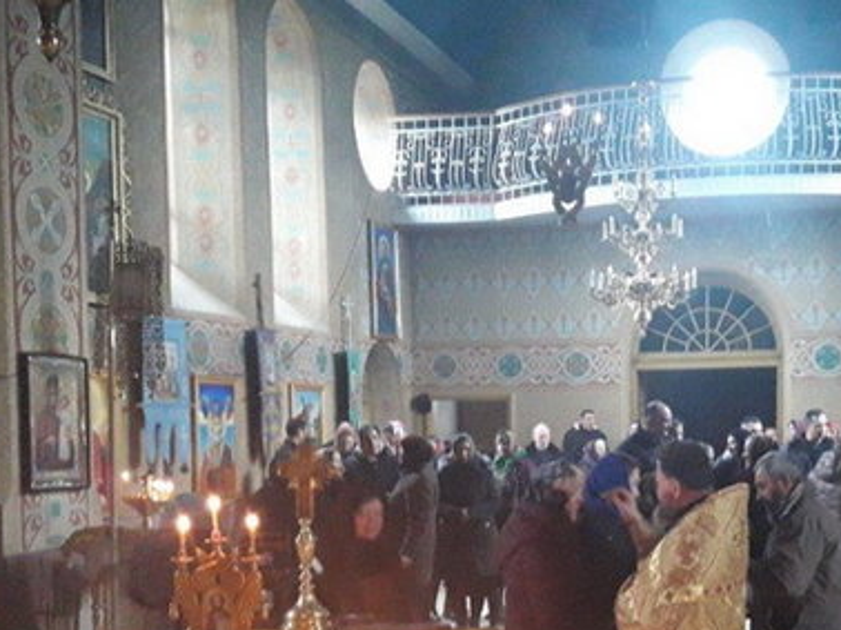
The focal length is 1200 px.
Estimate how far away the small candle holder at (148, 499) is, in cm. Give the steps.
Edges: (120, 495), (178, 495)
Actual size ≈ 27.3 cm
Apparent size = 178 − 120 = 58 px
Depth = focal length × actual size ÷ apparent size = 1200 × 27.3 ÷ 58 = 564.8 cm
